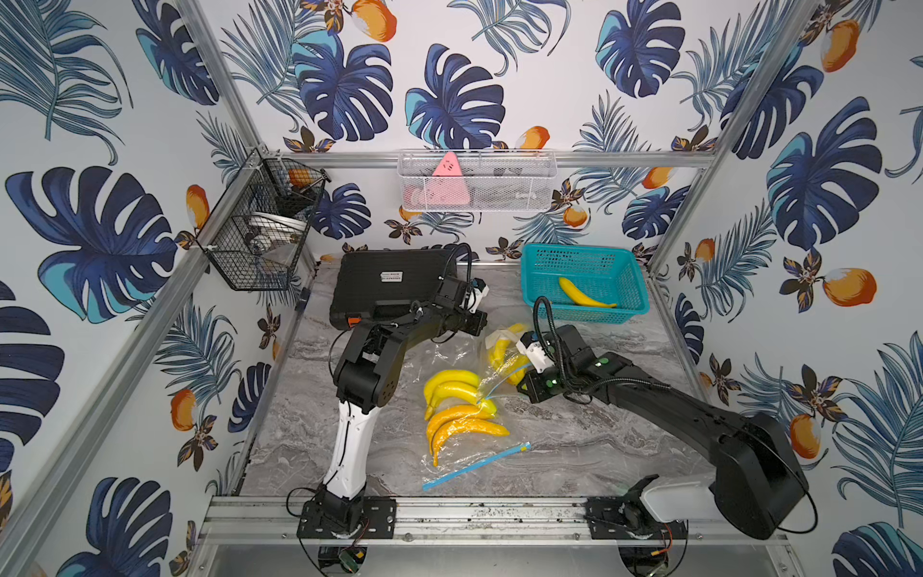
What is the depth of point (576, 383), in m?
0.632
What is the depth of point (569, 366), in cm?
66.4
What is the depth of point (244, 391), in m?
0.910
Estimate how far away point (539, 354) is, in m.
0.779
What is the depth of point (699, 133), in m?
0.915
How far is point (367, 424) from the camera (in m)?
0.617
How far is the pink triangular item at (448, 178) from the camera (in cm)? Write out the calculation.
True size ~ 13.6 cm
Edge pixels: (448, 151), (448, 206)
Apparent size = 206 - 151 = 55 px
Focal length ~ 360 px
Depth = focal length * true size / apparent size = 360 * 13.6 / 55 = 89.0 cm
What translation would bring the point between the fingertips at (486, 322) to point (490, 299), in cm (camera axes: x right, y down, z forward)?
2.1, -7.0, 11.6
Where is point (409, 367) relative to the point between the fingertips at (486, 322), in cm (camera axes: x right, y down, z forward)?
-20.7, 11.2, -8.8
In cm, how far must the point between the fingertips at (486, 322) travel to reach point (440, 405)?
26.7
